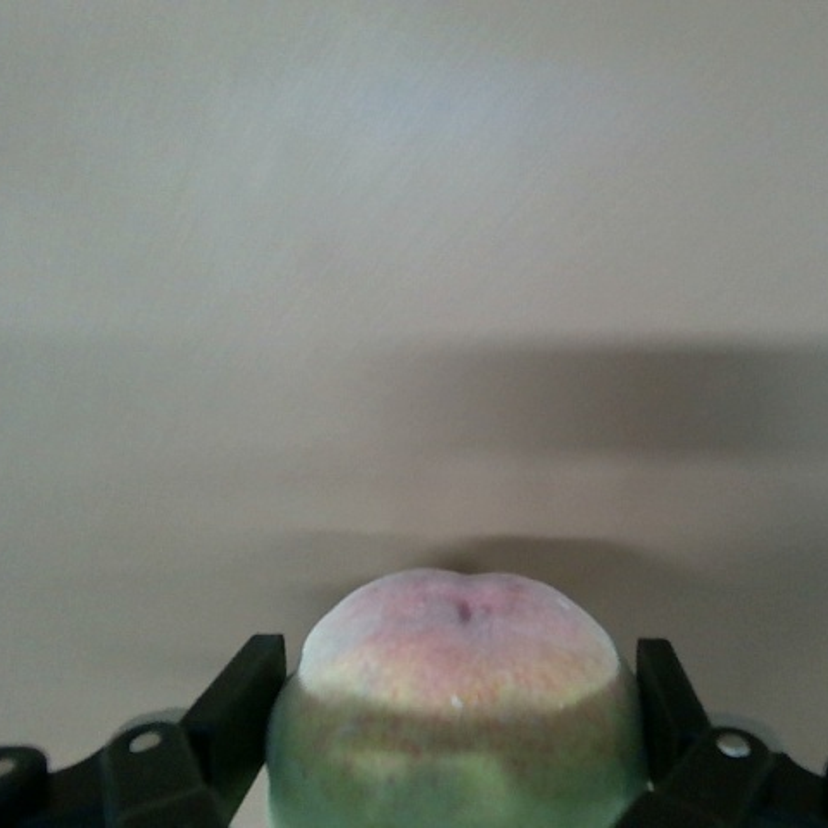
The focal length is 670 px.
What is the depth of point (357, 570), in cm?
19.2
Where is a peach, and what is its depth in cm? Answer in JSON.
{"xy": [449, 699], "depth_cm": 11.8}
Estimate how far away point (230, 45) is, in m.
0.166
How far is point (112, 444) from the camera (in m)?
0.188
